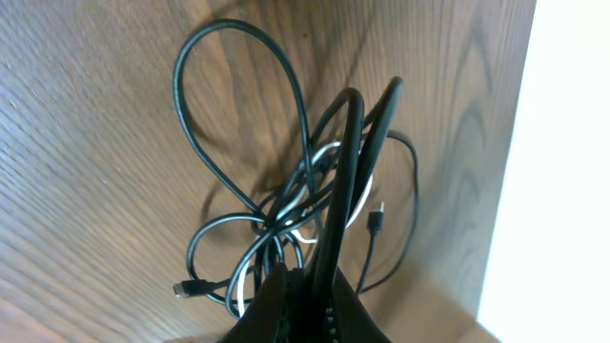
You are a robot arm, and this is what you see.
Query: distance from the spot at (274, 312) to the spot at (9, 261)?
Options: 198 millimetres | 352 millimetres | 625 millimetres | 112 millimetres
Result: 198 millimetres
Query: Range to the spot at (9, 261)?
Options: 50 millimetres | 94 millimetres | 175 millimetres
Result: 175 millimetres
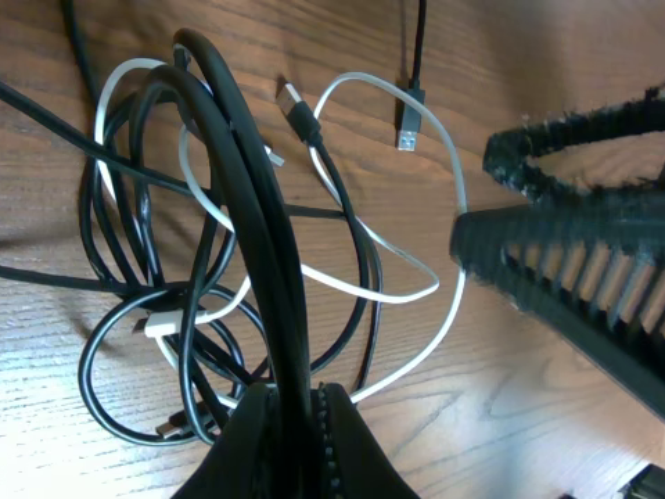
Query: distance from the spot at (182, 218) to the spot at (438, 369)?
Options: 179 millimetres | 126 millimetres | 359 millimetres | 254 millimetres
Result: 254 millimetres
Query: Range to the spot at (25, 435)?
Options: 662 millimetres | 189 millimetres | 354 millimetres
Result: 189 millimetres
